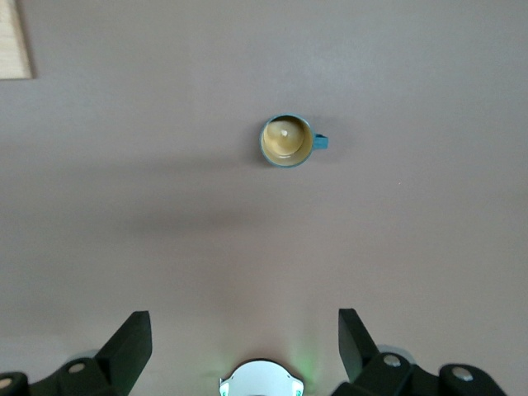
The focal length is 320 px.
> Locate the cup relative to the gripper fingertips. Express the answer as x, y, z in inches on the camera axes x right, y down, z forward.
(2.0, -6.5, 16.0)
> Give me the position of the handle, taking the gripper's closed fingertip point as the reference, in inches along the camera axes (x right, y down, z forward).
(4.0, -6.1, 13.7)
